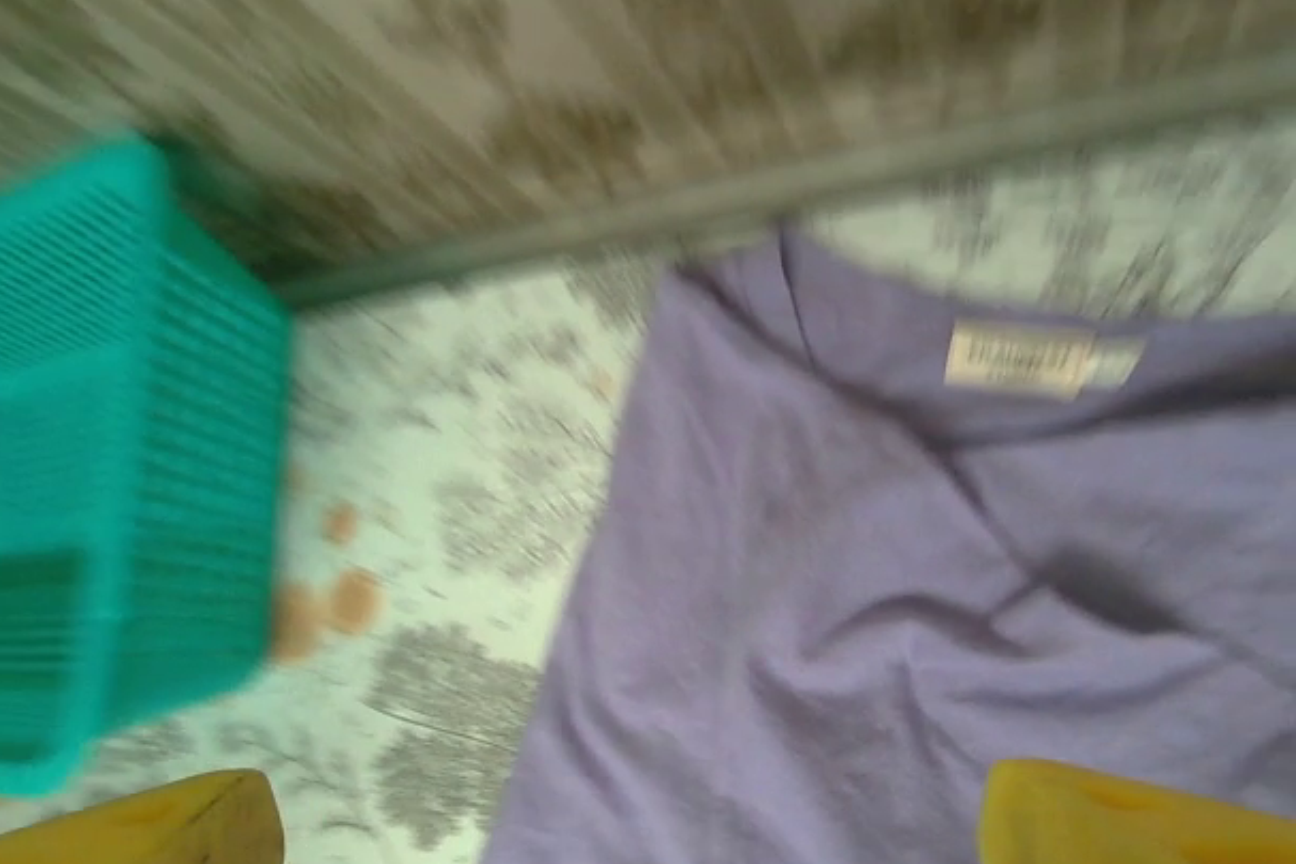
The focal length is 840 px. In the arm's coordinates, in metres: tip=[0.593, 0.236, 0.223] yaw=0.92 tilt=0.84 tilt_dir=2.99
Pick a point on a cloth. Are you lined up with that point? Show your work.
Cloth: pixel (872, 581)
Where the gripper would land if lowered straight down: (918, 743)
Error right in the image ≈ -0.010 m
Error up in the image ≈ 0.051 m
Image right, in the arm's axes = (cos(yaw), sin(yaw)) = (cos(0.92), sin(0.92)) = (0.606, 0.796)
Image up, in the arm's axes = (-sin(yaw), cos(yaw)) = (-0.796, 0.606)
Move = error right * image right + error up * image up = -0.010 * (0.606, 0.796) + 0.051 * (-0.796, 0.606) = (-0.047, 0.023) m
Target = tip + move = (0.593, 0.236) + (-0.047, 0.023) = (0.546, 0.259) m
Distance to move = sqrt((-0.047)^2 + 0.023^2) = 0.052 m
Lined up (within 0.02 m)? 0.052 >= 0.02, so no
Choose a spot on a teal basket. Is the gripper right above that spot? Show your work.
Teal basket: pixel (131, 474)
Where the gripper would land if lowered straight down: (918, 743)
Error right in the image ≈ -0.252 m
Error up in the image ≈ 0.098 m
Image right, in the arm's axes = (cos(yaw), sin(yaw)) = (cos(0.92), sin(0.92)) = (0.606, 0.796)
Image up, in the arm's axes = (-sin(yaw), cos(yaw)) = (-0.796, 0.606)
Move = error right * image right + error up * image up = -0.252 * (0.606, 0.796) + 0.098 * (-0.796, 0.606) = (-0.231, -0.141) m
Target = tip + move = (0.593, 0.236) + (-0.231, -0.141) = (0.362, 0.095) m
Distance to move = sqrt((-0.231)^2 + (-0.141)^2) = 0.271 m
Lined up (within 0.02 m)? 0.271 >= 0.02, so no
